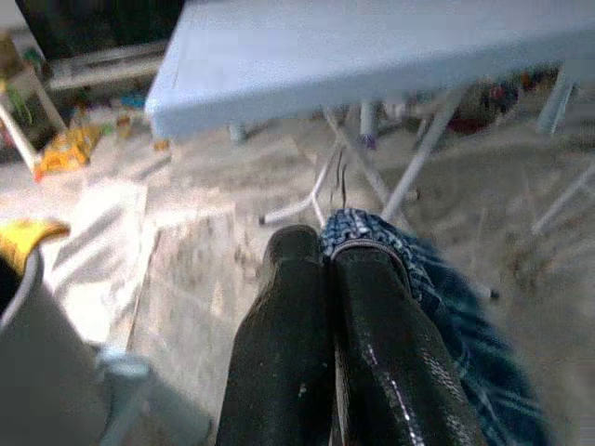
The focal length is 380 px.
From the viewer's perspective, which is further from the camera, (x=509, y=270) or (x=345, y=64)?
(x=509, y=270)

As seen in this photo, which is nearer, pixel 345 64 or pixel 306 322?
pixel 306 322

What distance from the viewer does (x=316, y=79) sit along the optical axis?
1.377 feet

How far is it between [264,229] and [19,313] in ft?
2.748

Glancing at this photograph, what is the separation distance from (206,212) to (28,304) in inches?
35.56

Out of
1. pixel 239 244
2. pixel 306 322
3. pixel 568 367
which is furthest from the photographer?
pixel 239 244

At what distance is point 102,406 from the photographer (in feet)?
1.929

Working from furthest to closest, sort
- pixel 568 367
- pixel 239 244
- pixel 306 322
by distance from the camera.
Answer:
pixel 239 244, pixel 568 367, pixel 306 322

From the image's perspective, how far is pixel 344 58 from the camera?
0.460 metres

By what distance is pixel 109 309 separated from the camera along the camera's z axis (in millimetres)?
1045

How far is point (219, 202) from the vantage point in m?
1.352

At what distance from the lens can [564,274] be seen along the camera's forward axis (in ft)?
3.146

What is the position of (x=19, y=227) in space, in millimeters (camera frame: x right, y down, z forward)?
(-366, 5, 490)

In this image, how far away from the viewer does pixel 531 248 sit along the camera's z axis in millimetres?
1041

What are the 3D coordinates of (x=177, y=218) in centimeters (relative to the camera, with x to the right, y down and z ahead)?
(-42.6, -1.6, 131.0)

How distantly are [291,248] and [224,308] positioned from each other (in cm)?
96.8

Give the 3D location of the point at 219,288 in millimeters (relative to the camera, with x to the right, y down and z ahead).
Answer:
(-223, 182, 1056)

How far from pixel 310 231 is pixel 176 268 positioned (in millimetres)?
1110

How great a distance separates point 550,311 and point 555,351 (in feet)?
0.338

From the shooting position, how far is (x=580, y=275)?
0.953m

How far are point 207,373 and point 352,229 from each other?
2.915 ft

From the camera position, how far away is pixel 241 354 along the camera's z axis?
0.062m

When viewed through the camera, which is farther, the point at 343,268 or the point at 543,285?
the point at 543,285
